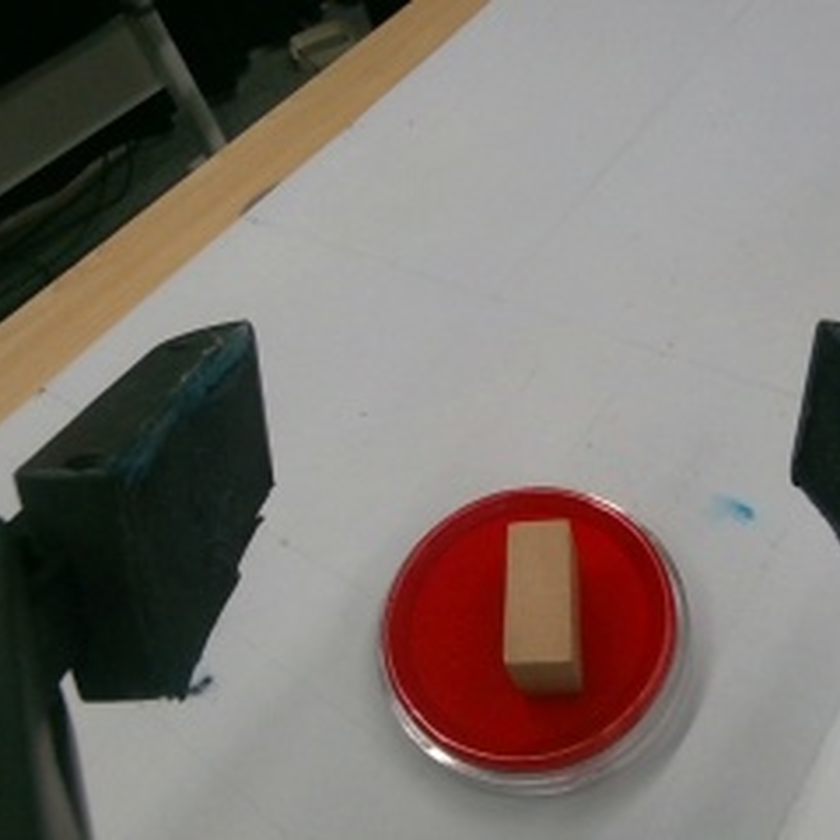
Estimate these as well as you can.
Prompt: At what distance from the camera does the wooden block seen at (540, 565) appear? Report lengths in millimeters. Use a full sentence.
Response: From where the picture was taken, the wooden block seen at (540, 565) is about 177 mm away.

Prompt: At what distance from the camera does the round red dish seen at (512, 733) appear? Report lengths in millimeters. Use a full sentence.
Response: From where the picture was taken, the round red dish seen at (512, 733) is about 178 mm away.

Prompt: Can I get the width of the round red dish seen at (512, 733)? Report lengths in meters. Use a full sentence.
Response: To grasp the round red dish seen at (512, 733), the gripper must open about 0.076 m.

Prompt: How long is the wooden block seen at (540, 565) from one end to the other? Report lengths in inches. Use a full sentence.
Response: The estimate for the length of the wooden block seen at (540, 565) is 1.5 in.

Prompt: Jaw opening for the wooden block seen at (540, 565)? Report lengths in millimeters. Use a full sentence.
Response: For the wooden block seen at (540, 565), the width is 17 mm.

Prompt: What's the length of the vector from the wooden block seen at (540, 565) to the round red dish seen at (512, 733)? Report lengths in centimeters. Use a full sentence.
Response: The Euclidean distance from the wooden block seen at (540, 565) to the round red dish seen at (512, 733) measures 4.0 cm.

